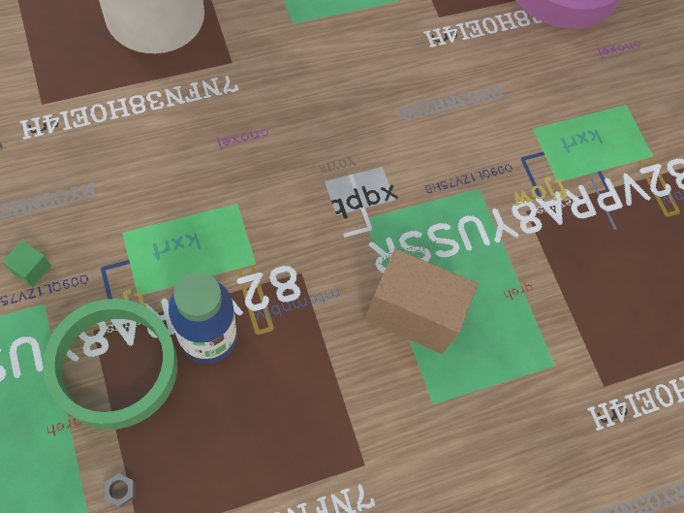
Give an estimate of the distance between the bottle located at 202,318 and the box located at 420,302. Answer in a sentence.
I'd say 15.6 cm.
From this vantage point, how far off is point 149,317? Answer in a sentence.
The camera is 56.5 cm from point 149,317.
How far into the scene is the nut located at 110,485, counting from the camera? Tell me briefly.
Roughly 53.3 cm.
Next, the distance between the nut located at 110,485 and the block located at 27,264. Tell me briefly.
Around 17.6 cm, point to point.
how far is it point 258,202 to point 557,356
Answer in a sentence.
They're about 27.1 cm apart.
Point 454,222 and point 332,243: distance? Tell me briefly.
Roughly 10.5 cm.
